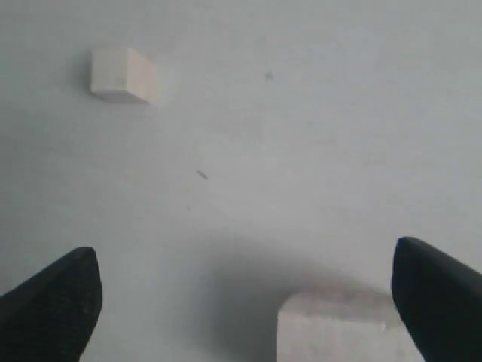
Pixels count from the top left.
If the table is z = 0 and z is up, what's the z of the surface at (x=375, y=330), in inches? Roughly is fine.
3 inches
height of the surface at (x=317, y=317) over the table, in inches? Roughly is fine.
3 inches
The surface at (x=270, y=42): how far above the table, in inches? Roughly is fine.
0 inches
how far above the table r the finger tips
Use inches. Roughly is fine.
8 inches
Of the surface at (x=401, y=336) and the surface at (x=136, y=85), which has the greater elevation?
The surface at (x=401, y=336)
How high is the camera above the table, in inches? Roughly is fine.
13 inches
